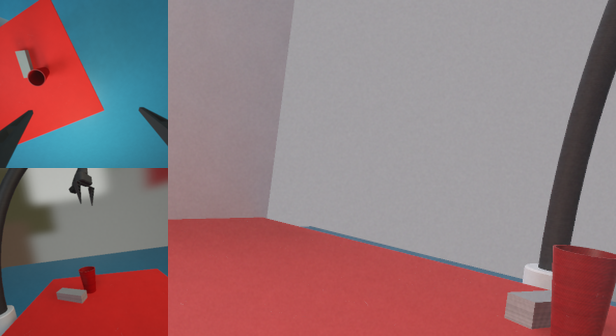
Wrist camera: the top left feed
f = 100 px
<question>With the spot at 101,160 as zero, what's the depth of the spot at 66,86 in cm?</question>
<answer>roughly -153.4 centimetres</answer>
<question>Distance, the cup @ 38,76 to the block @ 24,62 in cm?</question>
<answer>roughly 8.5 centimetres</answer>
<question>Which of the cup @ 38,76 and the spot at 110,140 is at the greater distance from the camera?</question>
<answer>the spot at 110,140</answer>
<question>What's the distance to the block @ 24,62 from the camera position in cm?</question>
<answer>roughly 41.7 centimetres</answer>
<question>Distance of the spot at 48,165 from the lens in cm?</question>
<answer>roughly 203.7 centimetres</answer>
